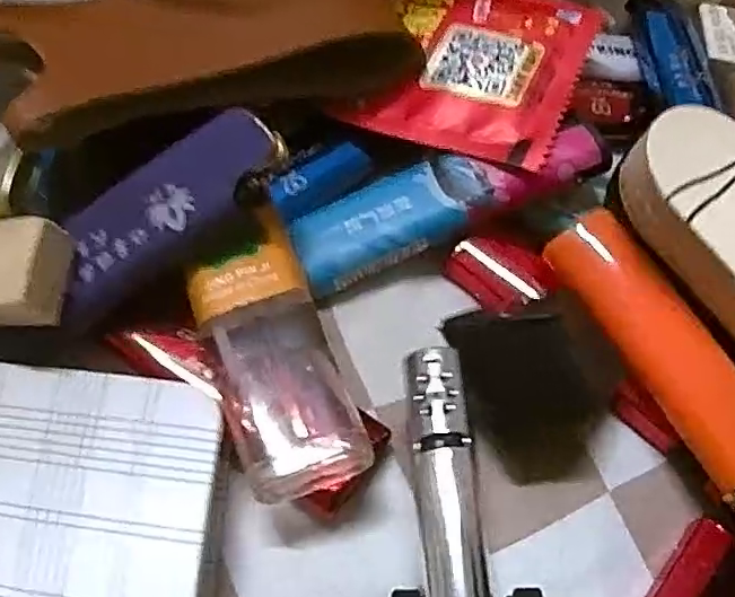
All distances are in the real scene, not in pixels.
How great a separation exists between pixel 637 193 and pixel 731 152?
2.4 cm

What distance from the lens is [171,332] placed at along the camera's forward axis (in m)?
0.135

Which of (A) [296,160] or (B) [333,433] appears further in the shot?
(A) [296,160]

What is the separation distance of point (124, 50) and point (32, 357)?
0.065 m

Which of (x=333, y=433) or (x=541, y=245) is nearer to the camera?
(x=333, y=433)

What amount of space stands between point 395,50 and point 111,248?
81mm

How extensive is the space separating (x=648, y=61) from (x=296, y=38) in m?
0.100

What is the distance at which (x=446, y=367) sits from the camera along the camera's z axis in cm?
12.6

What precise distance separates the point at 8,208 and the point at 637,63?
16.6 centimetres

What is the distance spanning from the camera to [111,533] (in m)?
0.107

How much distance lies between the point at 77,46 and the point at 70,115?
20mm

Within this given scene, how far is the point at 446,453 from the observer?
0.119 metres

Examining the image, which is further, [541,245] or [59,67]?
[541,245]

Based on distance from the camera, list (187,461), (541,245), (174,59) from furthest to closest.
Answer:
(541,245), (174,59), (187,461)

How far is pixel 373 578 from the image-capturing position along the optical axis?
0.122 metres

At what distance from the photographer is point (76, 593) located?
0.332 ft

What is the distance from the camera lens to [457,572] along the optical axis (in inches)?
4.32

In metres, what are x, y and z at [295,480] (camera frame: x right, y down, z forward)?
(-0.013, 0.031, 0.115)

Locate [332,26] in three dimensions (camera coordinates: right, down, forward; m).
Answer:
(-0.009, -0.062, 0.149)

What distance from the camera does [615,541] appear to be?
128mm

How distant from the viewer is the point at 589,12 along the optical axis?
0.171m

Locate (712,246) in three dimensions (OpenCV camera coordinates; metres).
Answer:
(0.065, -0.012, 0.122)

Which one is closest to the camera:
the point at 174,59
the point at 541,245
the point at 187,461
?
the point at 187,461
